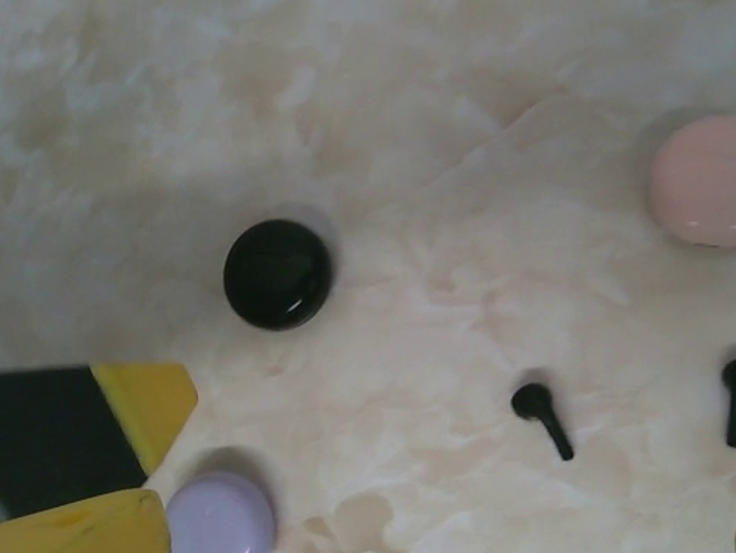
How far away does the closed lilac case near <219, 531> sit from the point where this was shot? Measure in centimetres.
The closed lilac case near <219, 531> has a depth from the camera of 23.8 centimetres.
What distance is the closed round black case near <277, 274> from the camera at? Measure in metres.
The distance between the lens and the closed round black case near <277, 274> is 0.246 metres.
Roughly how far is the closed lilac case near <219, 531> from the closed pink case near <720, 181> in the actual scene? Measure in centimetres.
Going straight from the closed lilac case near <219, 531> to the closed pink case near <720, 181> covers 23.9 centimetres.
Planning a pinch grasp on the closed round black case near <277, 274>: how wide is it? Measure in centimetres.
From the image, the width of the closed round black case near <277, 274> is estimated at 4.8 centimetres.
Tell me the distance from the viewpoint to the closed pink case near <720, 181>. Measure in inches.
The distance from the camera to the closed pink case near <720, 181> is 8.3 inches.
